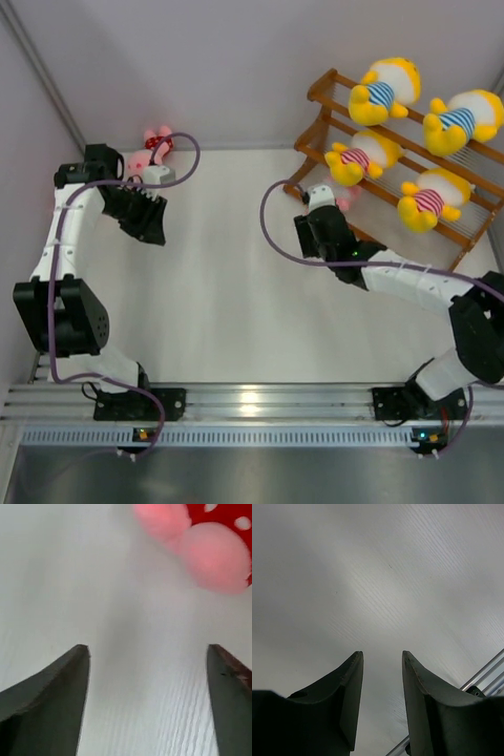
[request] the depth at point [219, 633]? No need to be exact. Answer in a sentence.
[reply] That's 25 centimeters.
[request] The pink toy @ [245, 507] or point [55, 589]: which one is nearer the camera? Answer in a sentence.
[reply] The pink toy @ [245, 507] is closest.
[request] So how far is the pink toy @ [245, 507] from point [110, 637]? No need to be exact. Answer in a sentence.
[reply] I get 13 centimeters.
[request] What depth would a depth sensor at the camera report for point [91, 643]? No need to be exact. Tell me briefly.
[reply] Depth: 25 centimeters.
[request] Along the viewing direction, how far away is point [133, 578]? No need to be exact. Answer in a sentence.
[reply] The camera is 25 centimeters from point [133, 578].
[request] Based on this photo, what's the distance between point [11, 531] and point [91, 643]? No need to be exact. Answer in a sentence.
[reply] That's roughly 10 centimeters.
[request] What's the depth of point [110, 637] in this frame? No need to be exact. Tell me briefly.
[reply] Depth: 25 centimeters.
